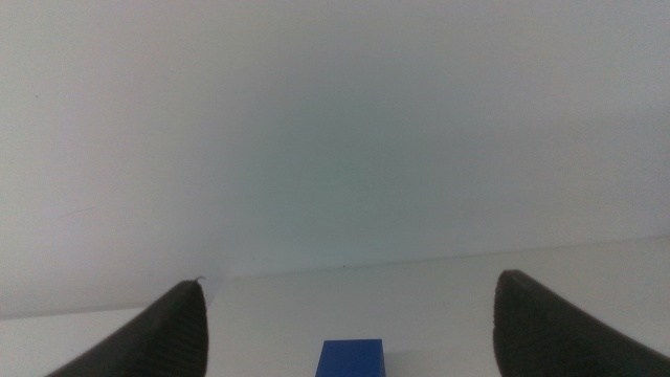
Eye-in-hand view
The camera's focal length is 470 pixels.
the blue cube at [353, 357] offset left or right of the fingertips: Right 11 mm.
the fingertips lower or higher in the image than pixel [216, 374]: Higher.
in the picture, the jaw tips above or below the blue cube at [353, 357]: Above.
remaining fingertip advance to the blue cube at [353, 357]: 209 mm.
